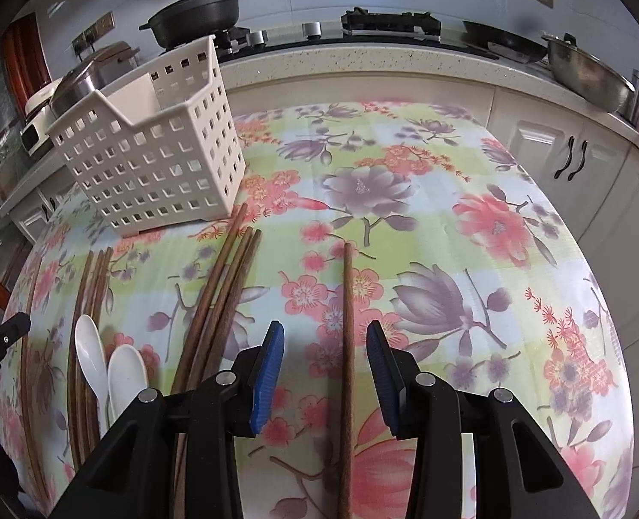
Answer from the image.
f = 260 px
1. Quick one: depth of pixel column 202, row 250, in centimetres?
Approximately 19.8 cm.
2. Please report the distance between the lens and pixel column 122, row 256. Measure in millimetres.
Around 207 mm.
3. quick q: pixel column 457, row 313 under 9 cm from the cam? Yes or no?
no
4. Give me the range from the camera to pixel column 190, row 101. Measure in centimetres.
Approximately 12.9 cm.
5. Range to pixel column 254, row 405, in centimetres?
It's 6.6 cm away.
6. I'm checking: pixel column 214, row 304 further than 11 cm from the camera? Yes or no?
yes
